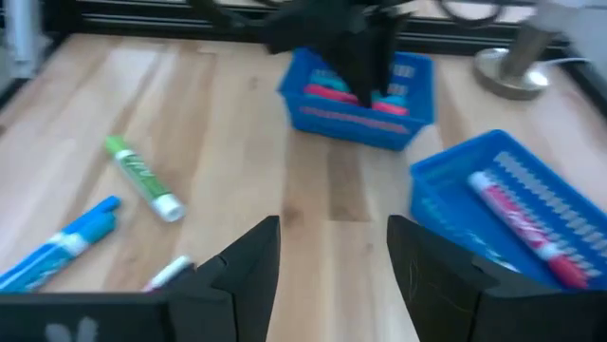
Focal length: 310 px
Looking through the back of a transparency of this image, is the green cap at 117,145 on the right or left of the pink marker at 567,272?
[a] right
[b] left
[a] right
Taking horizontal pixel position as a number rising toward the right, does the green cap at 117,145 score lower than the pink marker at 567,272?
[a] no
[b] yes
[b] yes
